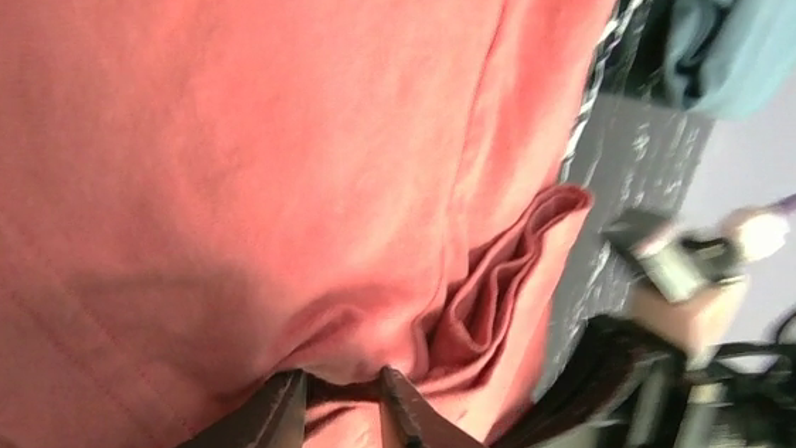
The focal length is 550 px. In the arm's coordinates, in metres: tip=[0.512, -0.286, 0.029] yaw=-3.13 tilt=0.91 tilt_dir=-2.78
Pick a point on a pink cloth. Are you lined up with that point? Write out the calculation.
Pink cloth: pixel (203, 145)
Where the gripper would land if lowered straight down: (323, 367)
Gap right in the image ≈ -0.022 m
Gap up in the image ≈ 0.064 m
Image right, in the arm's axes = (cos(yaw), sin(yaw)) = (cos(-3.13), sin(-3.13)) = (-1.000, -0.012)
Image up, in the arm's axes = (-sin(yaw), cos(yaw)) = (0.012, -1.000)
Move = gap right * image right + gap up * image up = -0.022 * (-1.000, -0.012) + 0.064 * (0.012, -1.000) = (0.023, -0.064) m
Goal = tip + move = (0.512, -0.286) + (0.023, -0.064) = (0.535, -0.350) m
Distance to move = sqrt(0.023^2 + (-0.064)^2) = 0.068 m
Lined up (within 0.02 m)? 0.068 >= 0.02, so no
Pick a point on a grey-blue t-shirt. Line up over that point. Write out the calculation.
Grey-blue t-shirt: pixel (725, 31)
Where the gripper would land if lowered straight down: (323, 367)
Gap right in the image ≈ 0.266 m
Gap up in the image ≈ 0.063 m
Image right, in the arm's axes = (cos(yaw), sin(yaw)) = (cos(-3.13), sin(-3.13)) = (-1.000, -0.012)
Image up, in the arm's axes = (-sin(yaw), cos(yaw)) = (0.012, -1.000)
Move = gap right * image right + gap up * image up = 0.266 * (-1.000, -0.012) + 0.063 * (0.012, -1.000) = (-0.265, -0.066) m
Goal = tip + move = (0.512, -0.286) + (-0.265, -0.066) = (0.247, -0.352) m
Distance to move = sqrt((-0.265)^2 + (-0.066)^2) = 0.273 m
Lined up to begin with (within 0.02 m)? 0.273 >= 0.02, so no
